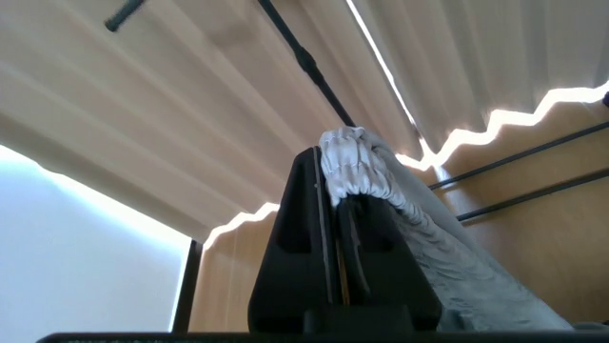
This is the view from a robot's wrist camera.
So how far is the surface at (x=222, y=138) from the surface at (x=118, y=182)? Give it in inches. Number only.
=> 24.3
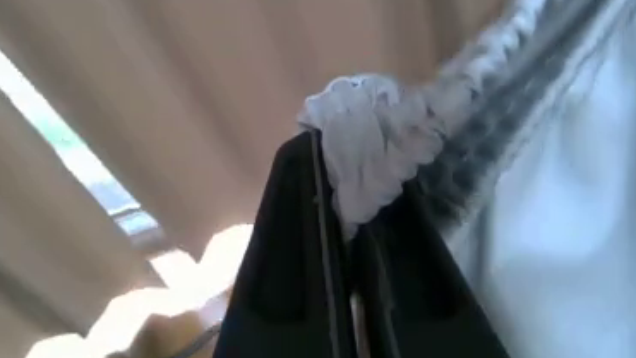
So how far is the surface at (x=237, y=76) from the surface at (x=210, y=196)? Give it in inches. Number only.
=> 11.1
